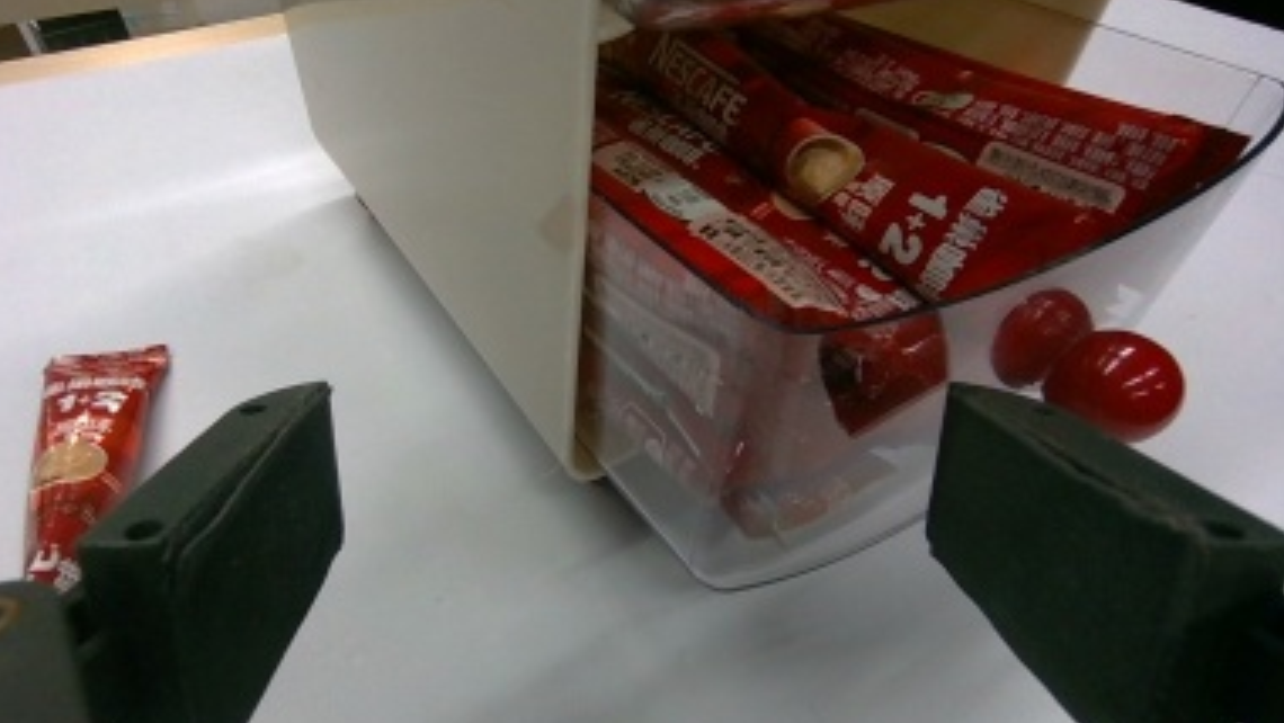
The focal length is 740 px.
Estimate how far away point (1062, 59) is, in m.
0.153
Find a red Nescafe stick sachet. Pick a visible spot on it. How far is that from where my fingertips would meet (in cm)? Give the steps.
Where the fingertips would meet: at (637, 414), depth ≈ 11.4 cm
Red Nescafe stick sachet: at (99, 386), depth ≈ 16.9 cm
Ahead = object depth - fingertip depth = 16.9 - 11.4 = 5.5 cm
Right of the fingertips ≈ -12.0 cm
Down from the fingertips ≈ -0.3 cm
Straight-line distance = √(ahead² + right² + down²) = √(5.5² + (-12.0)² + (-0.3)²) = 13.2 cm
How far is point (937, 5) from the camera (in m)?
0.167
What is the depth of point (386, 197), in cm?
18.6
